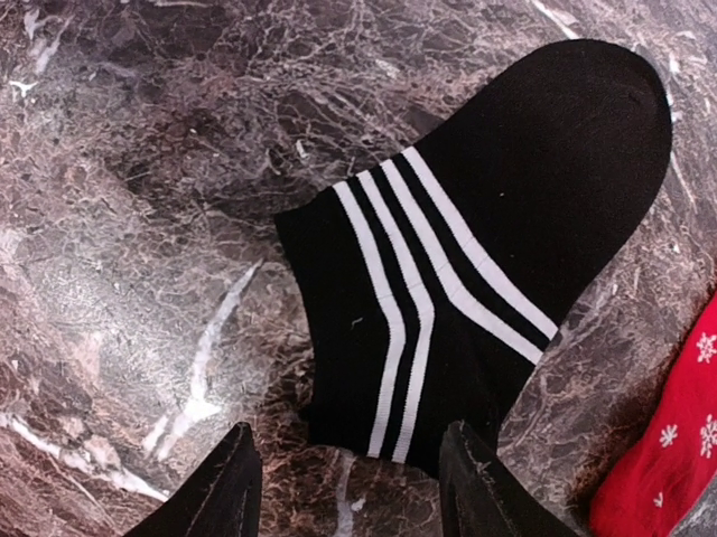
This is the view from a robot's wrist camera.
Is the red sock at pixel (623, 509)'s pixel x-coordinate less than half the image width? -> No.
If things can only be pushed rightward in the camera's view, which of the black sock at pixel (441, 263) or the red sock at pixel (623, 509) should be pushed to widen the gap between them? -> The red sock.
